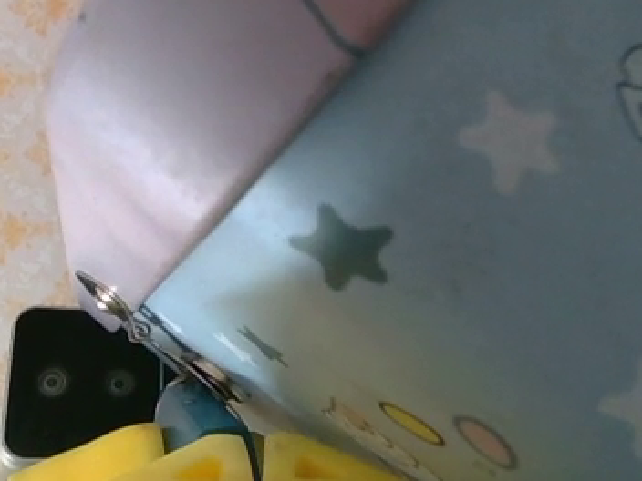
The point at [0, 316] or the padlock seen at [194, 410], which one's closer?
padlock seen at [194, 410]
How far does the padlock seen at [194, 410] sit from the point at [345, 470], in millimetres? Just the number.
37
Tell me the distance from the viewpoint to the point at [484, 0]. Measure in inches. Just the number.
2.0
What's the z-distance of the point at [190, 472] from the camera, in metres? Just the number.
0.081
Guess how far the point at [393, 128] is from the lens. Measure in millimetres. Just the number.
53
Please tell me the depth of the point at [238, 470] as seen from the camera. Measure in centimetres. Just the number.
8.1
